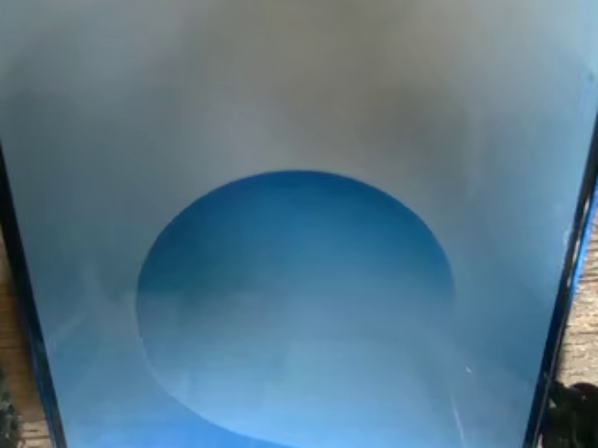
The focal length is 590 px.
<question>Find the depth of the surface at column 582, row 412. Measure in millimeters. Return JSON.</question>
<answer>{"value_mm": 91}</answer>
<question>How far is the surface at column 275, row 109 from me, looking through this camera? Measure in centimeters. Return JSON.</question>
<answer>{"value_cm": 7.1}</answer>
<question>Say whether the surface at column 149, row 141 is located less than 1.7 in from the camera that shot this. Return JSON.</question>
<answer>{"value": false}</answer>
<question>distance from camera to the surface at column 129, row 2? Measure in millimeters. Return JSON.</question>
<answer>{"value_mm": 65}</answer>
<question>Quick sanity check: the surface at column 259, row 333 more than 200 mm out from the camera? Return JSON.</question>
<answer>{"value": false}</answer>
